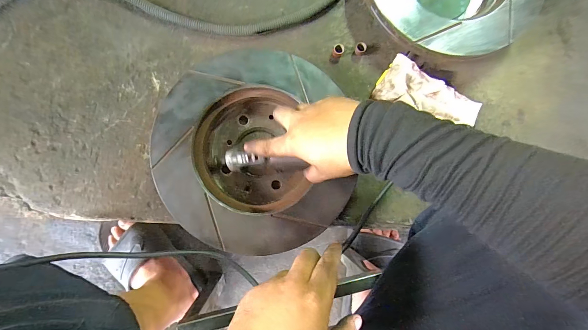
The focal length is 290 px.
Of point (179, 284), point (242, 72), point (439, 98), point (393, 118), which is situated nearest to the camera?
point (393, 118)

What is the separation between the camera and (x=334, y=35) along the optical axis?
415 millimetres

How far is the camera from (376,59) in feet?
1.371

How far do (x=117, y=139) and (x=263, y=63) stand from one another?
22.2 cm

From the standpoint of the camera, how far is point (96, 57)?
0.393 metres

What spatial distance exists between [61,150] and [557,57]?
71.2cm

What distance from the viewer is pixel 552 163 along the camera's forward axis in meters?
0.181

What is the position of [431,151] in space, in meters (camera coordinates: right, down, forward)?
(0.101, -0.010, 0.212)

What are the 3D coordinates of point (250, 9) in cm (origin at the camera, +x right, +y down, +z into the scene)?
(-6.3, -22.6, 41.5)

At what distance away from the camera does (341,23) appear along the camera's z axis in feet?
1.363

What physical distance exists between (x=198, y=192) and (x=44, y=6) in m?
0.337

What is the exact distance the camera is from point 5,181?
0.376 metres

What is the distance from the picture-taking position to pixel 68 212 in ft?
1.253

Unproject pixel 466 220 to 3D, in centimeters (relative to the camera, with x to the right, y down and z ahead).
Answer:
(12.7, 4.1, 21.1)

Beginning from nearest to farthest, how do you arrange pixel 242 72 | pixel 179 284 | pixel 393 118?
1. pixel 393 118
2. pixel 242 72
3. pixel 179 284

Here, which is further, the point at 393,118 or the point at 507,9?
the point at 507,9

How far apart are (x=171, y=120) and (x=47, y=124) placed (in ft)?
0.588

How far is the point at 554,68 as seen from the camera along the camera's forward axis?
0.423 m

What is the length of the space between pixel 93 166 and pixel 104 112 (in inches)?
2.89

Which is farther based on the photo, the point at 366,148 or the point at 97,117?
the point at 97,117

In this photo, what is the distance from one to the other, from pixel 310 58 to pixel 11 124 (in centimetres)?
40.6

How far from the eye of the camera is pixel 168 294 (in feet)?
1.570

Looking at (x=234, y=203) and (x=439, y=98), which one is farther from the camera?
(x=439, y=98)
